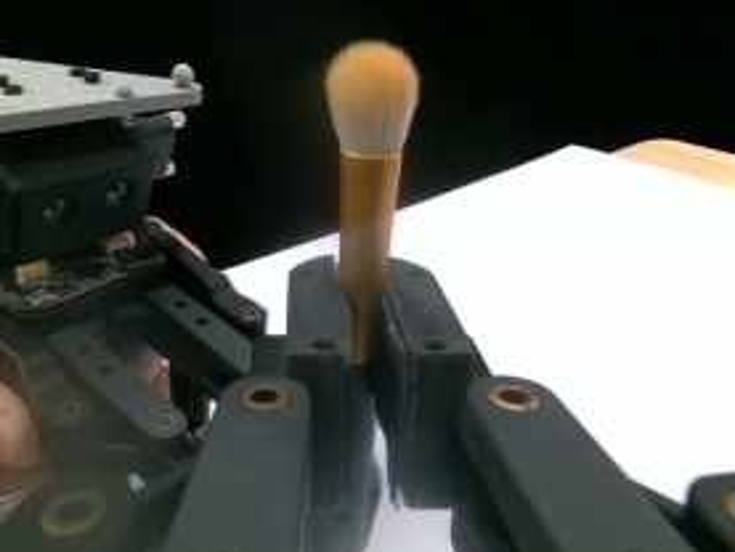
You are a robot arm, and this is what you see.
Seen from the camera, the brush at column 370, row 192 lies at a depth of 87 mm.
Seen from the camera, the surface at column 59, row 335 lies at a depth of 142 mm.
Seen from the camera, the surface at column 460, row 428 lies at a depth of 75 mm.
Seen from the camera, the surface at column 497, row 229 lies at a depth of 471 mm.
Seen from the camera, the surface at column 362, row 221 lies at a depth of 89 mm.
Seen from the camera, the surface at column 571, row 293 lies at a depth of 383 mm.
